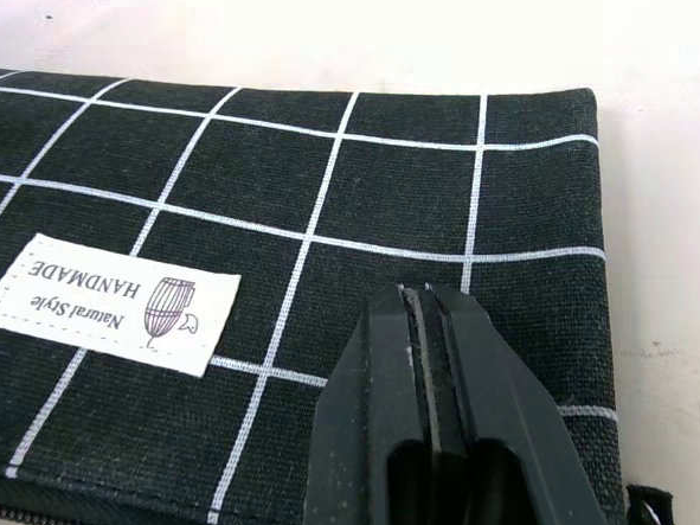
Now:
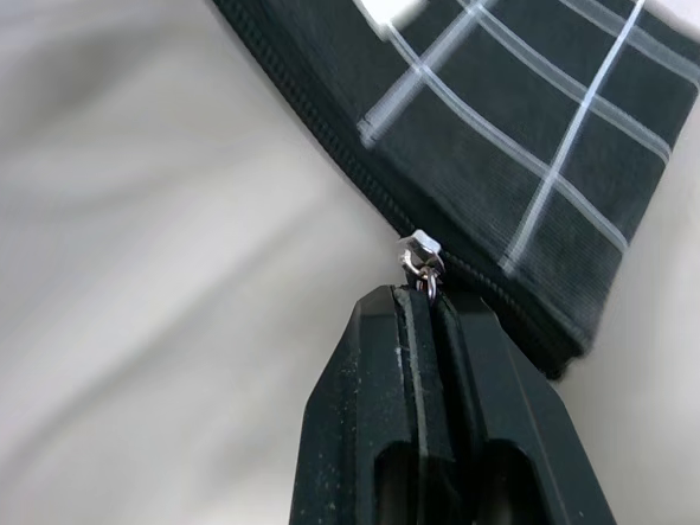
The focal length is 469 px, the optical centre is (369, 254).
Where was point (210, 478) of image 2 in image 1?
out of view
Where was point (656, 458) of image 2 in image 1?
out of view
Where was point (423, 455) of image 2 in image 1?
on the gripper
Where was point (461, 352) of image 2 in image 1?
on the gripper
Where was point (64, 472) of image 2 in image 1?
out of view
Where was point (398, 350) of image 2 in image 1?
on the gripper
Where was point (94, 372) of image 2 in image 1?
out of view
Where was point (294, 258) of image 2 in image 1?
out of view
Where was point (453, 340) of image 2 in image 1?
on the gripper
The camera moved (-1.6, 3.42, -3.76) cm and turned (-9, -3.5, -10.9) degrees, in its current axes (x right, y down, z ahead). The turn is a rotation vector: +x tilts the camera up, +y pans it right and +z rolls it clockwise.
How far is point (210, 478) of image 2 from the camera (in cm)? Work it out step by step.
Match in image 1: out of view, so can't triangulate
Depth by eye ≈ 10.6 cm
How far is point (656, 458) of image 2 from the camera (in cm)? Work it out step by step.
Match in image 1: out of view, so can't triangulate
Depth by eye ≈ 9.8 cm
